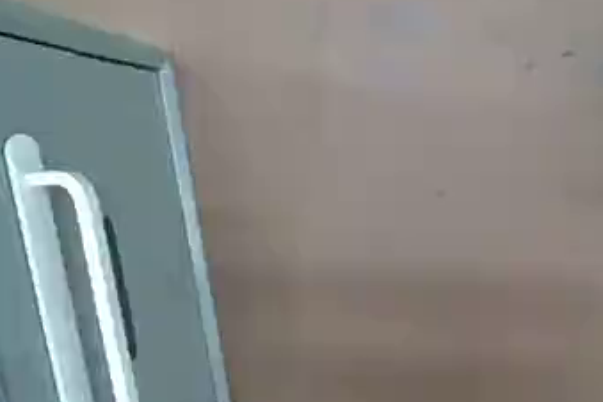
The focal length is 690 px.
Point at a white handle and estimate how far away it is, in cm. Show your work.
Pixel: (29, 176)
Edges: (42, 320), (118, 303)
Span in the image = √((118 − 42)² + (320 − 303)²) = 78 px
Physical span ≈ 3.9 cm
Distance = focal length × physical span / span in the image = 690 × 3.9 / 78 = 34.5 cm
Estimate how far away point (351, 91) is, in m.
0.59
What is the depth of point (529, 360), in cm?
63.9
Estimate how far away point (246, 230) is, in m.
0.62
